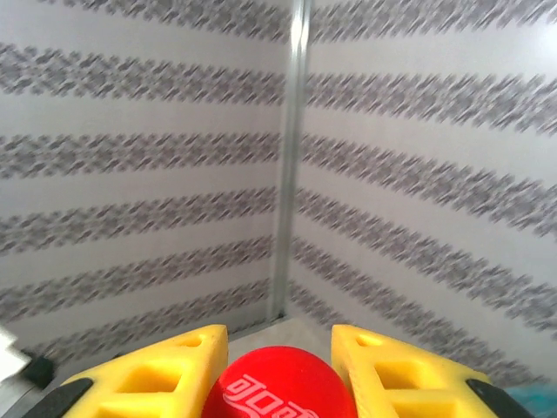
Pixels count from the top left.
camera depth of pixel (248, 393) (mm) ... 73
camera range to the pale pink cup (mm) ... Not in frame.
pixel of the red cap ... (278, 387)
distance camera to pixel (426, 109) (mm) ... 577
